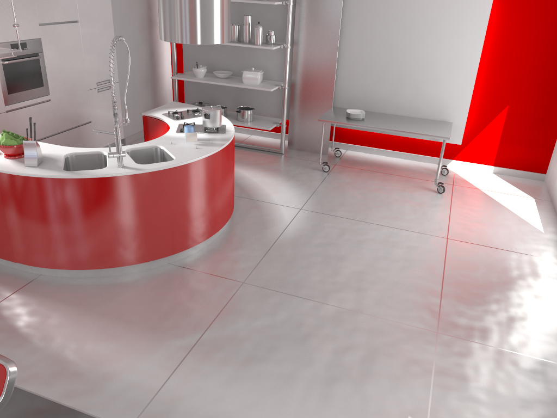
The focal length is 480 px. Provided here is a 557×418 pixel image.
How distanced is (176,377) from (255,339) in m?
0.59

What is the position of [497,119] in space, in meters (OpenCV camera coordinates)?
(2.80, -1.14, 6.16)

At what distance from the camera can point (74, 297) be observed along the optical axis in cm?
357

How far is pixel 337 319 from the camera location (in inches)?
138

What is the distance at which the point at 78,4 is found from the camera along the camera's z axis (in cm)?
546

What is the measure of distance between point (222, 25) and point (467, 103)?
329 centimetres

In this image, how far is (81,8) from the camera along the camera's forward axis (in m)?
5.52

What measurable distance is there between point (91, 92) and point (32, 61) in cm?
95

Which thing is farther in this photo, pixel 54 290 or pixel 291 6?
pixel 291 6

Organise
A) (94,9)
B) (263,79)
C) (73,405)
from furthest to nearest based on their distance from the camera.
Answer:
(263,79) → (94,9) → (73,405)

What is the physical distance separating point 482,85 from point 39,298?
547 cm

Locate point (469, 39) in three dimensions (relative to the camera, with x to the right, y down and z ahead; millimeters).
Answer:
(2232, -1983, 5646)

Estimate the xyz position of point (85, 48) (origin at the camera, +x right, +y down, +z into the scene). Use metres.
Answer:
(-2.28, -1.90, 5.70)

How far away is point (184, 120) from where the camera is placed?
15.8ft

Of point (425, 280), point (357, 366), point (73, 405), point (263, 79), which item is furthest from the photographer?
point (263, 79)

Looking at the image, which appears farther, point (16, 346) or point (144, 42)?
point (144, 42)

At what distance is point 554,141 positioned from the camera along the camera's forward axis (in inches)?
237

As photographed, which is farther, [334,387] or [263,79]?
[263,79]

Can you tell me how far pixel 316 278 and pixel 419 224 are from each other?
61.1 inches

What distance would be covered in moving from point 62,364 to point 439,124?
4.82 m

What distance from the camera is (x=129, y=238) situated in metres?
3.73

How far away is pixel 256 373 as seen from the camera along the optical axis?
2.98 metres

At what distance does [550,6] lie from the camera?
5499mm
